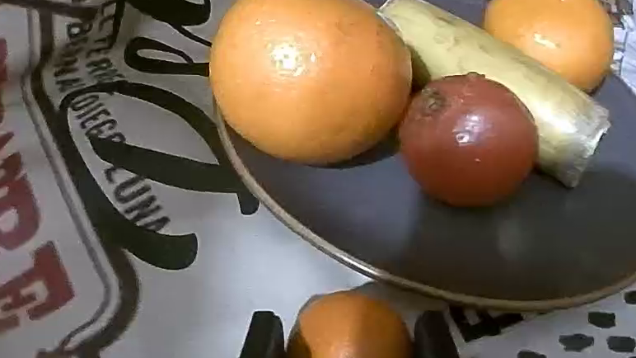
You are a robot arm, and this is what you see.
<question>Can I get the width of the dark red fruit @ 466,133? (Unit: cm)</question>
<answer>Probably around 4.5 centimetres.</answer>
